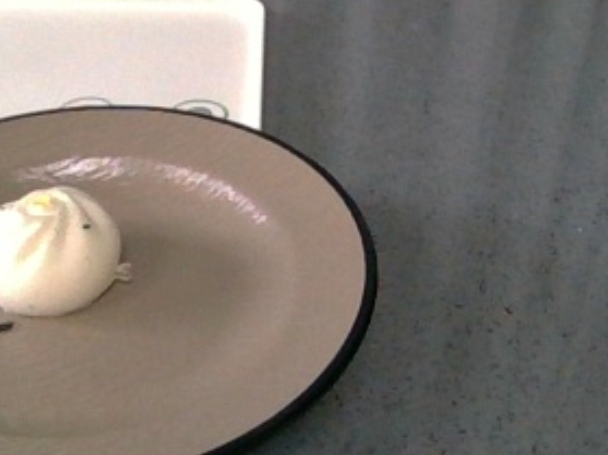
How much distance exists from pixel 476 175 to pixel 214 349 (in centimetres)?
21.2

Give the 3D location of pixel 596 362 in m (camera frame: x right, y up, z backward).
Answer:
(0.116, -0.053, -0.364)

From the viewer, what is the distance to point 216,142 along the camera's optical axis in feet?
1.30

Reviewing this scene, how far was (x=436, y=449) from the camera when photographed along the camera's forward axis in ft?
1.05

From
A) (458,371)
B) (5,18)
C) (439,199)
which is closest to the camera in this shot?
(458,371)

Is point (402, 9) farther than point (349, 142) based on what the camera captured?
Yes

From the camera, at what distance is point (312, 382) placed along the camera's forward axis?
0.910ft

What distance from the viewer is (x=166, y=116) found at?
407mm

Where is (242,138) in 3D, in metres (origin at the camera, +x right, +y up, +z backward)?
(-0.028, 0.041, -0.397)

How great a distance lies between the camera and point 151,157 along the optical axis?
1.306ft

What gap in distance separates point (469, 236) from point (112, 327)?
18.6cm

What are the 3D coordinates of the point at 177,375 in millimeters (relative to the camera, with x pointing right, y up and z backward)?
(-45, -52, -309)

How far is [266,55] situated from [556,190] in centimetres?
21.9

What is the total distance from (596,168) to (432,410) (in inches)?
8.49

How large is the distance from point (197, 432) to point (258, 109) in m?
0.27

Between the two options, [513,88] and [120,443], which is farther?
[513,88]

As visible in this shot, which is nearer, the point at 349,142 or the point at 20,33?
the point at 349,142

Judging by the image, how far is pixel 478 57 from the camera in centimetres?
60.3

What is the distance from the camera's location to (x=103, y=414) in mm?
289

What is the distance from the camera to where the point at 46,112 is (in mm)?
403

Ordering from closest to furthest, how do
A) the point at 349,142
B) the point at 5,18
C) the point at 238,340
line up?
the point at 238,340 → the point at 349,142 → the point at 5,18

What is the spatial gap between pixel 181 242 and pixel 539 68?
0.33 meters

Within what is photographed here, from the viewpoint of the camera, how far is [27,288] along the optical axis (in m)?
0.32
